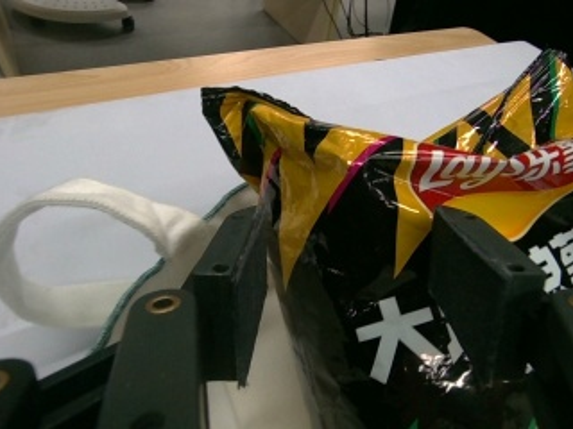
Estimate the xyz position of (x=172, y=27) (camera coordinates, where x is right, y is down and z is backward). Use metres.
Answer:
(-0.495, -0.820, -1.727)

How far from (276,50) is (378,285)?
441 mm

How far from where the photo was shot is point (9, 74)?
120.2cm

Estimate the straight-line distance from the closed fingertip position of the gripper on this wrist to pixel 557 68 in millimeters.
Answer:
103

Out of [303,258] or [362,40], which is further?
[362,40]

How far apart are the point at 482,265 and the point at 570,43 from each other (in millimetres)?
1396

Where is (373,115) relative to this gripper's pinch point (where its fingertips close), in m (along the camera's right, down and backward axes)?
(0.069, -0.105, -0.262)

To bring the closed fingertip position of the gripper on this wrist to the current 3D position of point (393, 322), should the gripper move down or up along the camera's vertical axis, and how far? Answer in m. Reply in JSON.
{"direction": "down", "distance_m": 0.020}

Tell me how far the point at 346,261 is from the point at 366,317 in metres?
0.015

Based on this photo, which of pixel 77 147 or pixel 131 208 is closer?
pixel 131 208

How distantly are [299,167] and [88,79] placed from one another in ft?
1.196

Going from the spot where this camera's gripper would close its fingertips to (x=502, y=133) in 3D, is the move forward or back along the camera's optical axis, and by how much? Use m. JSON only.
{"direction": "forward", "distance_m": 0.025}

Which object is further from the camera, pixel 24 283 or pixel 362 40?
pixel 362 40

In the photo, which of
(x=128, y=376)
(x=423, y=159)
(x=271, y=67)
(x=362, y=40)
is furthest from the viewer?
(x=362, y=40)

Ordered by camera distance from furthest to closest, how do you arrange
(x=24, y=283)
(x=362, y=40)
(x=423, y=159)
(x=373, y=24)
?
(x=373, y=24) → (x=362, y=40) → (x=24, y=283) → (x=423, y=159)

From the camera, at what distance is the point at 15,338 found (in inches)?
7.85

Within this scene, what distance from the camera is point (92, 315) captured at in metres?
0.196

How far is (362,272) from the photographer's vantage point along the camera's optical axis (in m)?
0.099

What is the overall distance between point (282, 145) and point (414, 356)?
0.216 feet

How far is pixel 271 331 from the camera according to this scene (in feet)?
0.692

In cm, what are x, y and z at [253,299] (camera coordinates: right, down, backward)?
(-0.7, 1.8, -8.5)

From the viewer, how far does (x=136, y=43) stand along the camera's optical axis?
5.231 feet

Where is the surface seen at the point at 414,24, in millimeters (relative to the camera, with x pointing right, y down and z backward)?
(457, -679, -1353)

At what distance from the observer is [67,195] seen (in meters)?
0.142

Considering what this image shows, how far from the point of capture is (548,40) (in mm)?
1140

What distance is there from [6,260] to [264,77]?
0.991ft

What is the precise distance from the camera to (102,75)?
39.6cm
